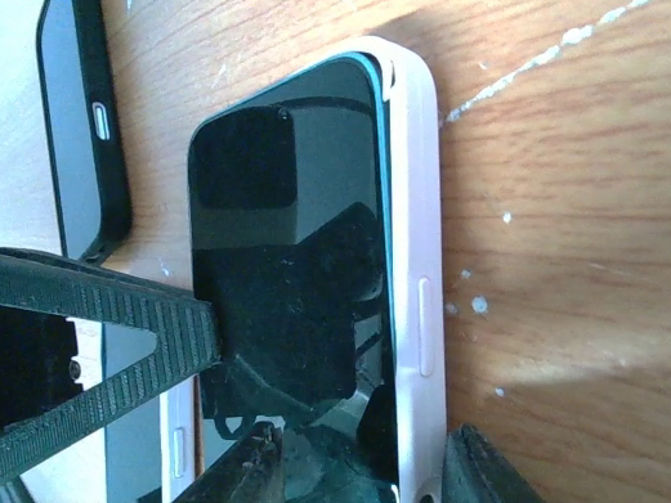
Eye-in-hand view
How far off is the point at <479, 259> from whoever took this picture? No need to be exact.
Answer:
Roughly 9 cm
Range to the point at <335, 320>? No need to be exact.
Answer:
Roughly 10 cm
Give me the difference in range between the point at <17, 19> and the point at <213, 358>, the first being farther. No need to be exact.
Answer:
Roughly 27 cm
